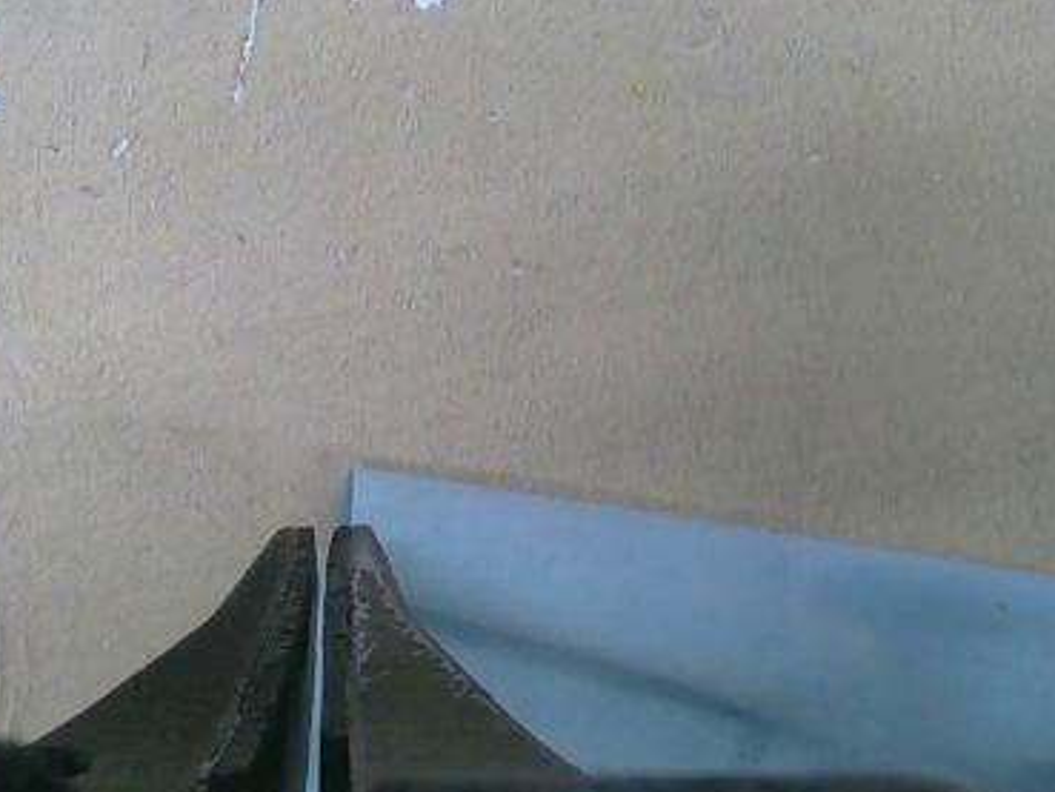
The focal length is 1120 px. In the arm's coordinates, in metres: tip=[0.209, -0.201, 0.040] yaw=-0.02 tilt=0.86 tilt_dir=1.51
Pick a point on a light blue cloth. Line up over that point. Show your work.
Light blue cloth: at (653, 641)
Going straight down, the gripper lands at: (323, 528)
Offset right in the picture ≈ 0.051 m
Offset up in the picture ≈ -0.018 m
Picture right, in the arm's axes = (cos(yaw), sin(yaw)) = (cos(-0.02), sin(-0.02)) = (1.000, -0.020)
Picture up, in the arm's axes = (-sin(yaw), cos(yaw)) = (0.020, 1.000)
Move = offset right × picture right + offset up × picture up = 0.051 × (1.000, -0.020) + (-0.018) × (0.020, 1.000) = (0.051, -0.019) m
New position = tip + move = (0.209, -0.201) + (0.051, -0.019) = (0.260, -0.220) m
Length of the move = √(0.051² + (-0.019)²) = 0.054 m
Lined up before moving (within 0.02 m)? 0.054 ≥ 0.02, so no
